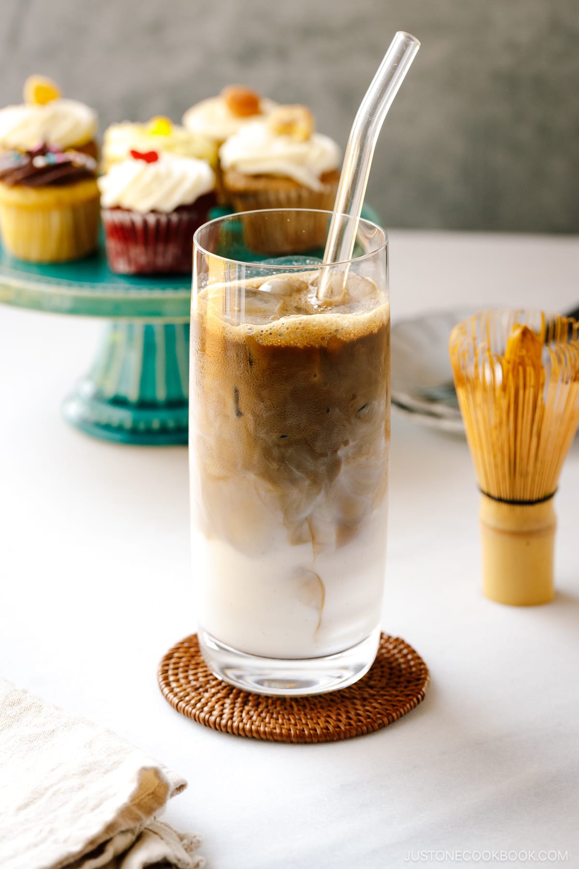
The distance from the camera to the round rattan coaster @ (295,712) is 20.9 inches.
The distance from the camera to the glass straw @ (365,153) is 20.2 inches.
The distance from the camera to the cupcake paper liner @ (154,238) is 29.5 inches.
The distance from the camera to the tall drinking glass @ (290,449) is 19.9 inches.
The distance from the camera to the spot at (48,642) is 22.6 inches.
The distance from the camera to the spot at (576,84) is 43.2 inches.
